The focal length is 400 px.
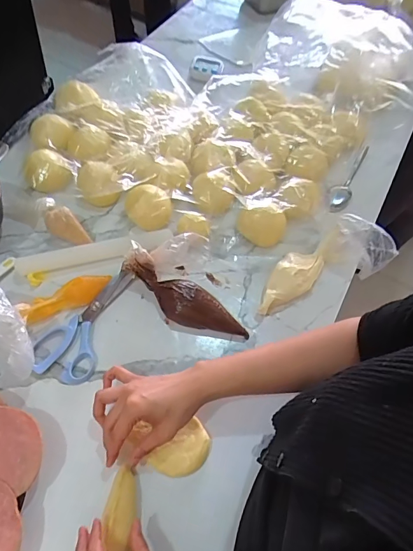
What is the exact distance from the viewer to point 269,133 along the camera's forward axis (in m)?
0.714

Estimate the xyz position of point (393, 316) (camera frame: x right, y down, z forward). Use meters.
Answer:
(0.174, 0.039, 0.383)

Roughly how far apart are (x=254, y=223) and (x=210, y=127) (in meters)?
0.215

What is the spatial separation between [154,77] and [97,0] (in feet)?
7.021

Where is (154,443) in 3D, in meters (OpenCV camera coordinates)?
(-0.054, 0.177, 0.406)

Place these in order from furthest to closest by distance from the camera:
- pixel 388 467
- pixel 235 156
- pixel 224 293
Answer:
pixel 235 156 > pixel 224 293 > pixel 388 467

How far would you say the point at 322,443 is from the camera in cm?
26.3

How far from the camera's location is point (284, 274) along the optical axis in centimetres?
56.6

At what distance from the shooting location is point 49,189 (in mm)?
614

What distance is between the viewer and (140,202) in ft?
1.919

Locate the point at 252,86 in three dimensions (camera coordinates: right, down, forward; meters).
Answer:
(0.083, -0.350, 0.766)

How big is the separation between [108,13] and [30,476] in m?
2.662

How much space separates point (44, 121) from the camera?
25.94 inches

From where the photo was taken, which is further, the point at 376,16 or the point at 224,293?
the point at 376,16

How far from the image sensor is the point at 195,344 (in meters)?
0.529

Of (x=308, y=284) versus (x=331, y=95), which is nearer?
(x=308, y=284)

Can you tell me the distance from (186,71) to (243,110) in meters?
0.204

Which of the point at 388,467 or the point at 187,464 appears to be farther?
the point at 187,464

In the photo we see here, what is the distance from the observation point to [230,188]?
0.624 m

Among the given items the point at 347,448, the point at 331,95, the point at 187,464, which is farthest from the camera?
the point at 331,95

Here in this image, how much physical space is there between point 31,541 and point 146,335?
0.852 ft

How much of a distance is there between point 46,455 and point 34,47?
158.3 cm

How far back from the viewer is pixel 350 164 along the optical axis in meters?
0.733
